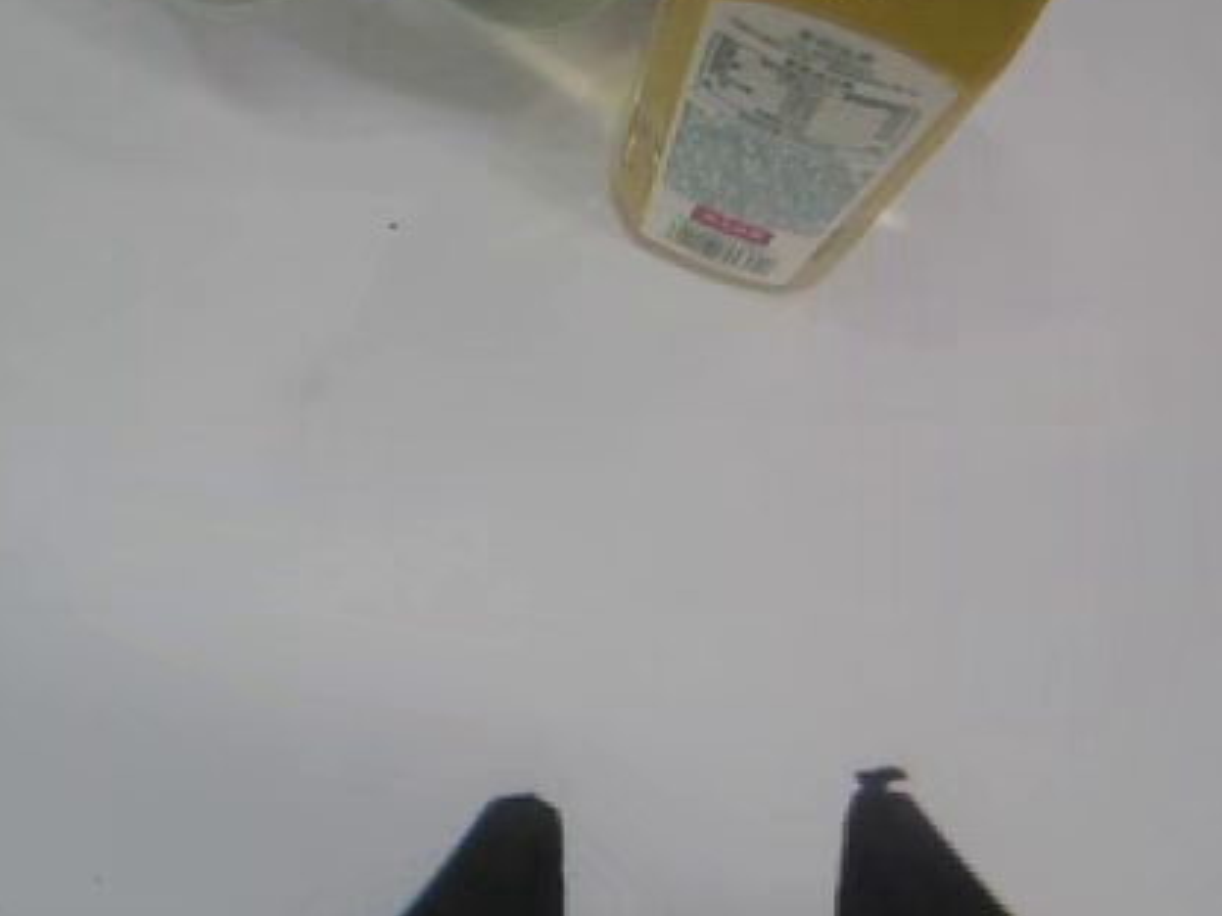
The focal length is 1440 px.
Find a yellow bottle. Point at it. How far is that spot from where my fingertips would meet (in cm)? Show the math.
Where the fingertips would meet: pixel (704, 900), depth ≈ 12.0 cm
Yellow bottle: pixel (838, 39), depth ≈ 22.8 cm
Ahead = object depth - fingertip depth = 22.8 - 12.0 = 10.8 cm
Right of the fingertips ≈ 2.3 cm
Down from the fingertips ≈ -10.7 cm
Total distance = √(ahead² + right² + down²) = √(10.8² + 2.3² + (-10.7)²) = 15.4 cm
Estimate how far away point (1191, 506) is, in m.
0.361
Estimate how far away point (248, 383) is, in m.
0.326
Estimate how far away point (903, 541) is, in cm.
34.7
